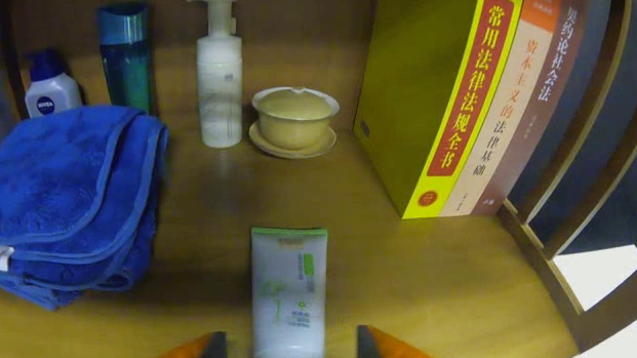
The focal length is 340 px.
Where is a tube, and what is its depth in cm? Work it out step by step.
Position in the image: (288, 313)
Edge pixels: (253, 317), (324, 317)
Apparent size = 324 - 253 = 71 px
True size ≈ 4.0 cm
Depth = focal length * true size / apparent size = 340 * 4.0 / 71 = 19.2 cm
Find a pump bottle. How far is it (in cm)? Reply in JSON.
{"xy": [219, 75], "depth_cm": 29.2}
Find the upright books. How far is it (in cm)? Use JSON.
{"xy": [466, 81], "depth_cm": 18.9}
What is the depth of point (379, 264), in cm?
24.5
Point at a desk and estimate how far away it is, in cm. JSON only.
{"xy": [450, 285], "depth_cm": 23.0}
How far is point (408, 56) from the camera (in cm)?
24.5
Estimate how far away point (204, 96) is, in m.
0.311
